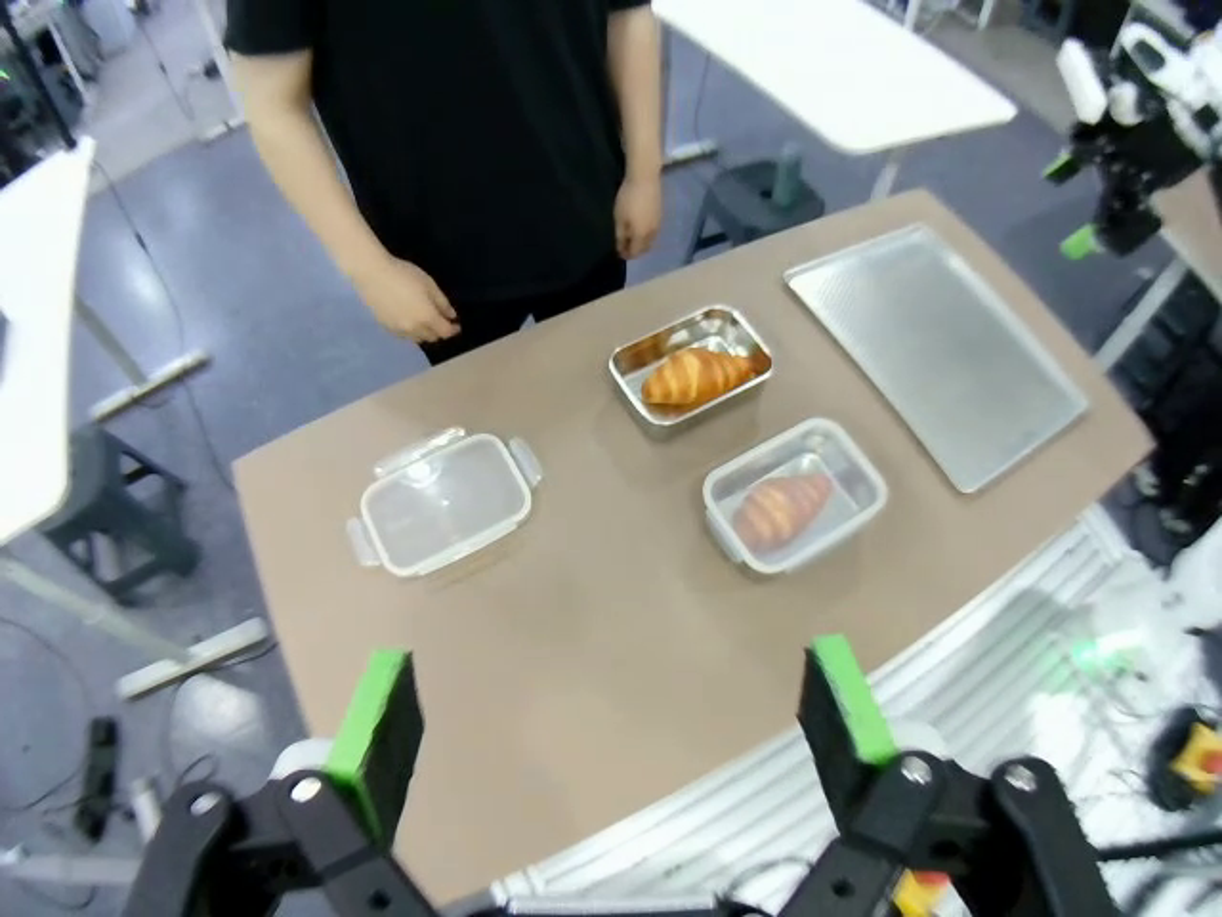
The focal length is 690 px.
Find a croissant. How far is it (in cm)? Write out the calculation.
Location: (778, 507)
Edge pixels: (761, 482), (802, 528)
Size in pixels = √((802 − 761)² + (528 − 482)²) = 62 px
Real size ≈ 6.9 cm
Distance = focal length × real size ÷ size in pixels = 690 × 6.9 ÷ 62 = 76.8 cm
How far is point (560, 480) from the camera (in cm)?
80.7
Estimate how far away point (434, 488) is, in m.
0.798
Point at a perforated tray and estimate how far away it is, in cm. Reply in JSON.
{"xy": [927, 329], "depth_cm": 92.3}
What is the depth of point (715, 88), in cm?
266.7
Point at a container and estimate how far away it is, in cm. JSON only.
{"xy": [816, 447], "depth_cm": 80.1}
